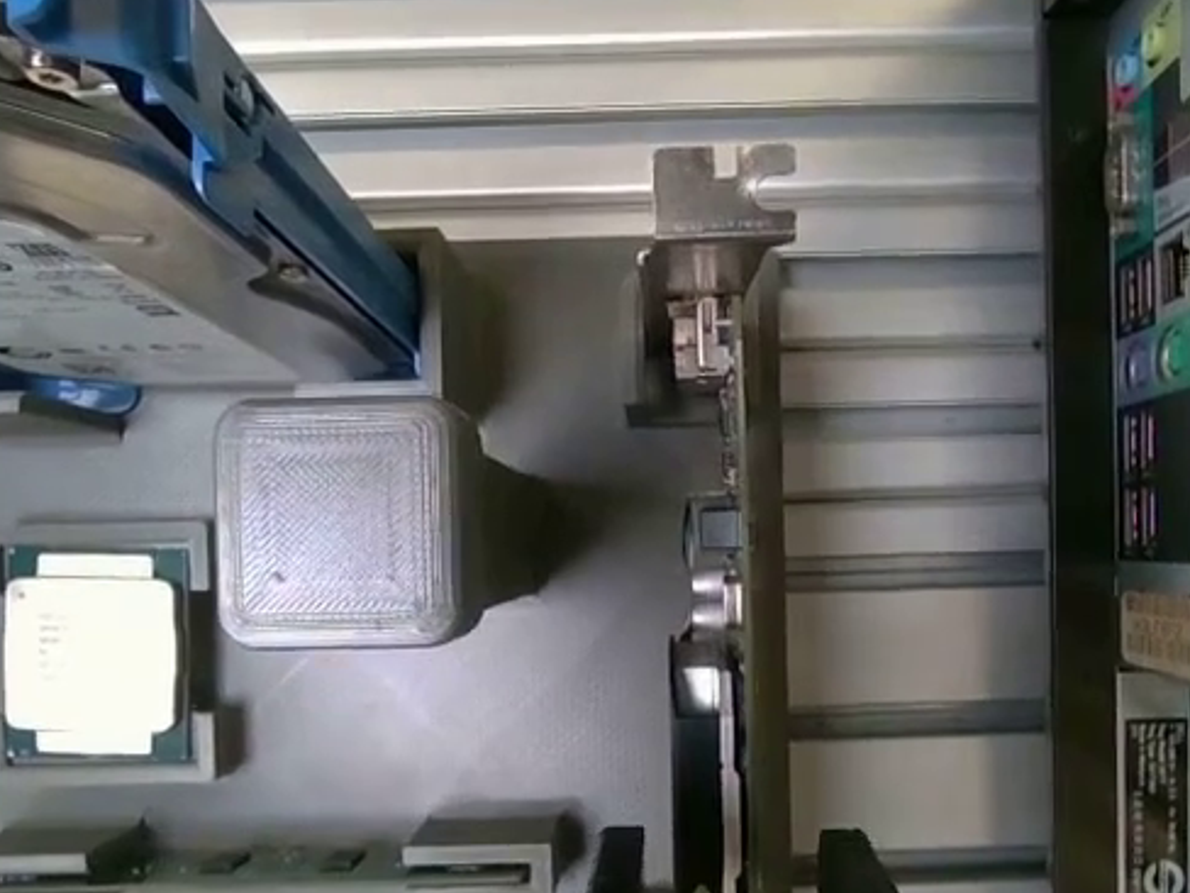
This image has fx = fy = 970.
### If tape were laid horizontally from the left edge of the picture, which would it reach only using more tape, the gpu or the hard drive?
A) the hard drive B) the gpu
B)

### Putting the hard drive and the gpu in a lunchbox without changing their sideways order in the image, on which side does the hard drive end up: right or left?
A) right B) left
B)

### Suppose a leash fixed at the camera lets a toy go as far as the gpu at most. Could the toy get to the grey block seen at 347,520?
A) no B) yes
B)

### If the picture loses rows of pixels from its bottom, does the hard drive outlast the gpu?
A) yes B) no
A)

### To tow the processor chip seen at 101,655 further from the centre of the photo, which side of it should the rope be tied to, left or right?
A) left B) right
A)

